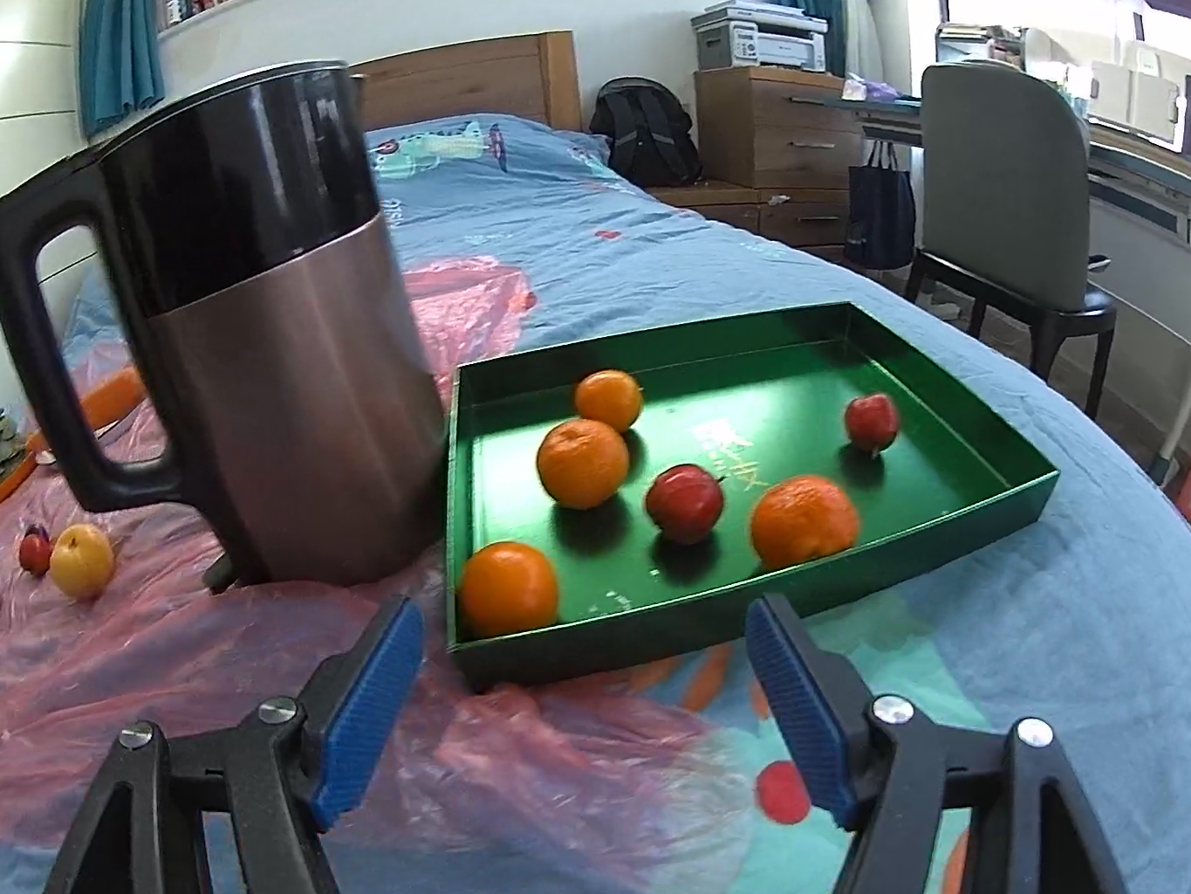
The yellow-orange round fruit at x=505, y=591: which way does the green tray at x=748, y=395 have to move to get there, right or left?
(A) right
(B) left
(B) left
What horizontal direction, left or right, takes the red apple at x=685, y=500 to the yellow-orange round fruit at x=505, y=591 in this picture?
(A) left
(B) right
(A) left
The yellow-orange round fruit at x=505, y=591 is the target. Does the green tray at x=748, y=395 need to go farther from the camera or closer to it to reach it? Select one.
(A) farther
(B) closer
(B) closer
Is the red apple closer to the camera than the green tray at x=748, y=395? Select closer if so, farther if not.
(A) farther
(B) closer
(B) closer
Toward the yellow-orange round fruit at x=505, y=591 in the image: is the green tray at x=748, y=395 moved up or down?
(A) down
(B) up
(A) down
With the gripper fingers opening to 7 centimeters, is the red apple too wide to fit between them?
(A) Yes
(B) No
(B) No
